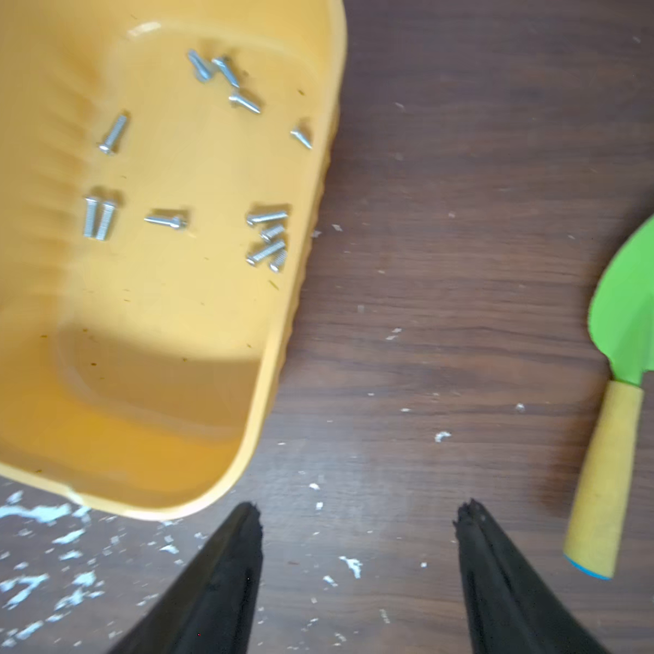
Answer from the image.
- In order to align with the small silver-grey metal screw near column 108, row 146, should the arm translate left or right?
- left
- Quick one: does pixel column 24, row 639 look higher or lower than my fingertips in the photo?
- lower
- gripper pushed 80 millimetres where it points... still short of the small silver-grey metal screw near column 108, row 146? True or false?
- true
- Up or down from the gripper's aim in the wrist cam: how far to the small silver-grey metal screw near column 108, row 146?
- up: 77 millimetres
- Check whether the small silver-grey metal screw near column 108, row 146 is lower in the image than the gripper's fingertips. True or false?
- false
